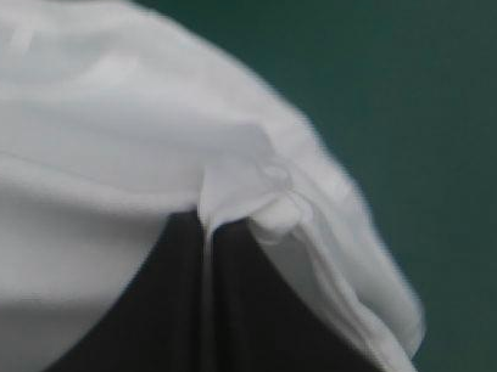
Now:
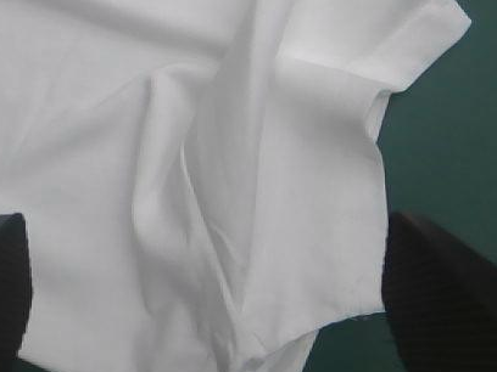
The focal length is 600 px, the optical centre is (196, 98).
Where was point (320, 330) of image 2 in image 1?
out of view
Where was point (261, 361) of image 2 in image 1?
out of view
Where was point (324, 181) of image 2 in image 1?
out of view
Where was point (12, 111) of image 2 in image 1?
out of view
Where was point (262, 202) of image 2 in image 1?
out of view
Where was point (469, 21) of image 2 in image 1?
out of view
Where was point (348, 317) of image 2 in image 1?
out of view
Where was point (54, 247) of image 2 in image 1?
out of view
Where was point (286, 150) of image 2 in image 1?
out of view
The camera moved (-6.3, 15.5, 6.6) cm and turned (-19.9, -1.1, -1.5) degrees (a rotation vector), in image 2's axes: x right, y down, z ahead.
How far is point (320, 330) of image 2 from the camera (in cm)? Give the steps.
Same point in image 1: out of view, so can't triangulate
Depth by eye ≈ 26.5 cm
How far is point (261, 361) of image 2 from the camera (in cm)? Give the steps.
Same point in image 1: out of view, so can't triangulate
Depth by eye ≈ 26.4 cm
